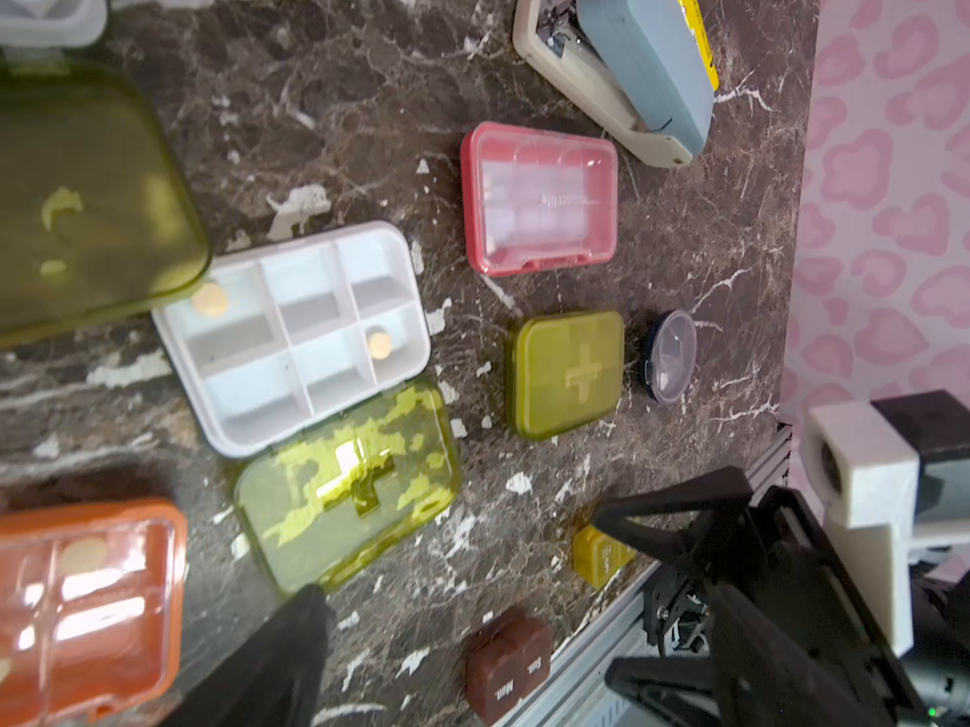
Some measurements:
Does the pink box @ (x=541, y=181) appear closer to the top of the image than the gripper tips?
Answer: Yes.
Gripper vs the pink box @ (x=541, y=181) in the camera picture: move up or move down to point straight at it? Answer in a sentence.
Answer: It's up.
